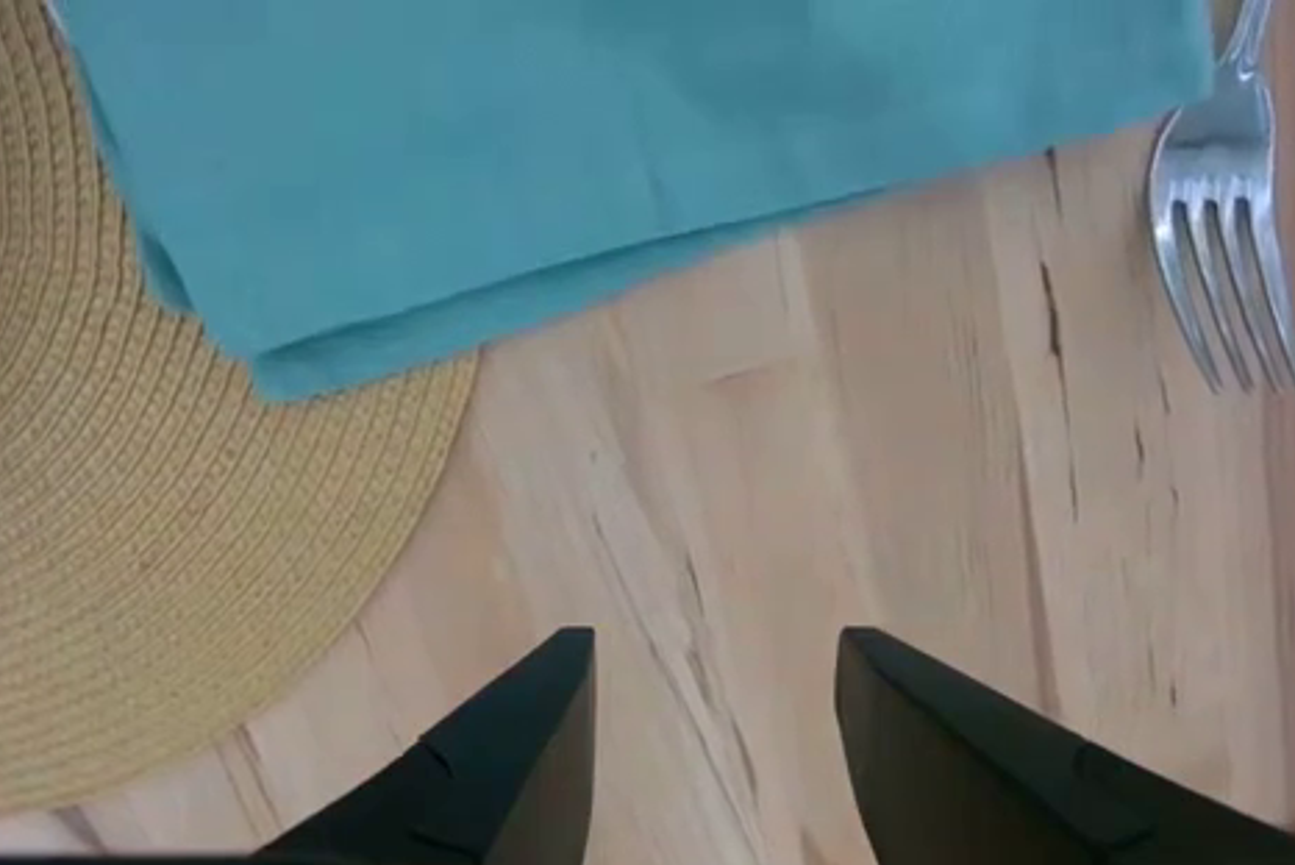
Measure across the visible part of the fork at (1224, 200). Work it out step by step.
Actual size ≈ 2.8 cm
Edge pixels: (1146, 209), (1273, 196)
Size in pixels = √((1273 - 1146)² + (209 - 196)²) = 128 px
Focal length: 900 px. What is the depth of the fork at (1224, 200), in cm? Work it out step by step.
Distance from the camera = focal length · actual size / size in pixels = 900 · 2.8 / 128 = 19.7 cm
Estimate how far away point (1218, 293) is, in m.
0.21
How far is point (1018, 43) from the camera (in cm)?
19.3
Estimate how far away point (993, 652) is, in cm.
24.1
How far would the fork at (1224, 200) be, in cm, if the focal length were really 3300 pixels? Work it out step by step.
Distance from the camera = focal length · actual size / size in pixels = 3300 · 2.8 / 128 = 72.2 cm
